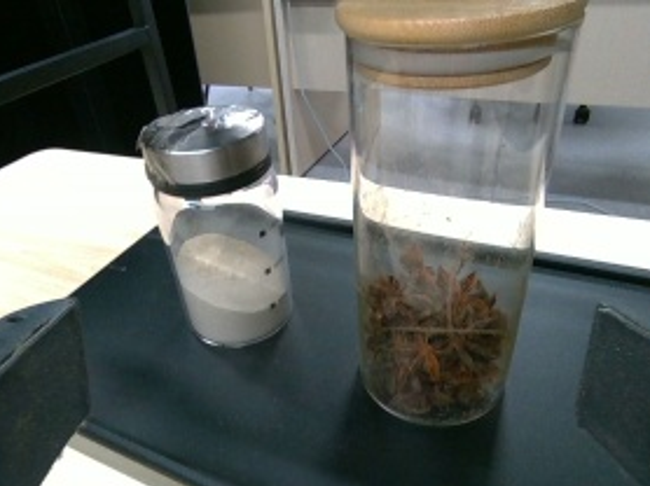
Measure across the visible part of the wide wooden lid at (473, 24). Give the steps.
Actual size ≈ 5.8 cm
Edges: (340, 24), (574, 24)
Size in pixels = 574 - 340 = 234 px
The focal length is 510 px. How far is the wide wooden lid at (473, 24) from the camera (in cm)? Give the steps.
Distance from the camera = focal length · actual size / size in pixels = 510 · 5.8 / 234 = 12.6 cm
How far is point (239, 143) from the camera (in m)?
0.206
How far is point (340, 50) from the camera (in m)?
1.510
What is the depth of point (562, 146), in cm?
187.3
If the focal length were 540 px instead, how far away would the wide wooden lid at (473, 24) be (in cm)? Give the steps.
Distance from the camera = focal length · actual size / size in pixels = 540 · 5.8 / 234 = 13.4 cm
